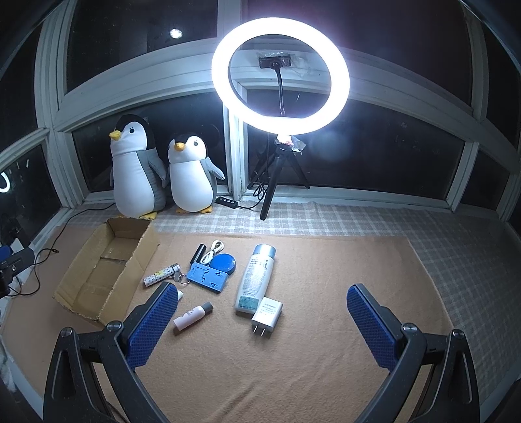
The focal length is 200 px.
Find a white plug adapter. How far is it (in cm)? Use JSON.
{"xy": [266, 315], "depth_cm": 28.8}
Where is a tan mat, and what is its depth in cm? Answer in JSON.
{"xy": [309, 358], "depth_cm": 25.1}
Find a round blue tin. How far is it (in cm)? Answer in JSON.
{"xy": [224, 263], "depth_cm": 38.2}
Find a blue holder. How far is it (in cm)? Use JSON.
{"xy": [208, 278], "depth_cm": 35.6}
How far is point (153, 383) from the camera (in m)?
0.202
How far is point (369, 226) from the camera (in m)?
0.500
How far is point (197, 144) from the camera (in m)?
0.438
